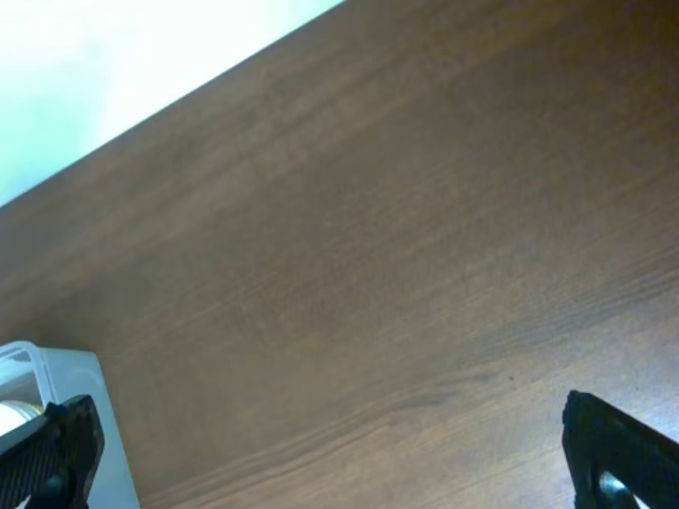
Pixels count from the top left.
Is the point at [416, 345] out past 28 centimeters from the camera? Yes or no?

yes

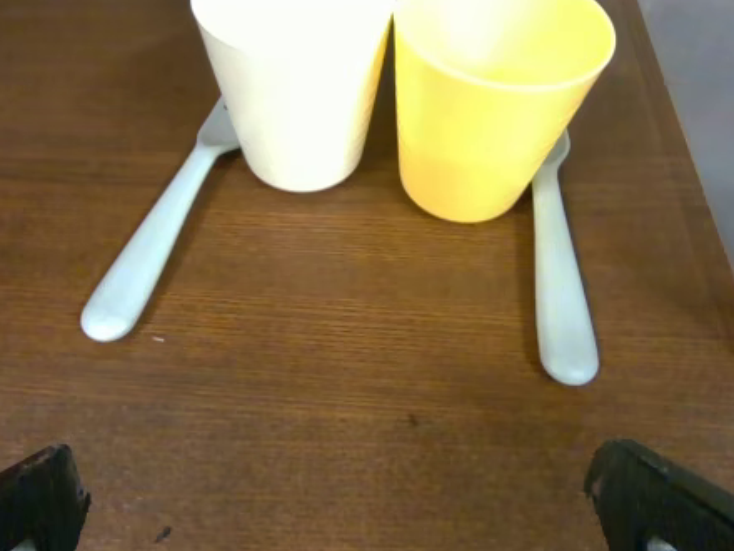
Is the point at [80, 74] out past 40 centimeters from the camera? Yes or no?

no

